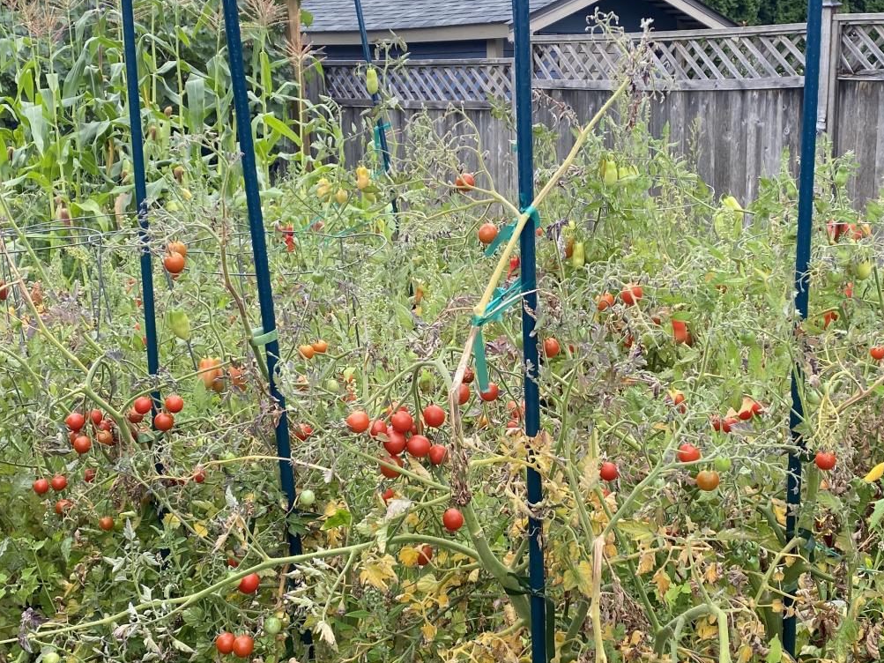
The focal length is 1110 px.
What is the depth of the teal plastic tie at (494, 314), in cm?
144.9
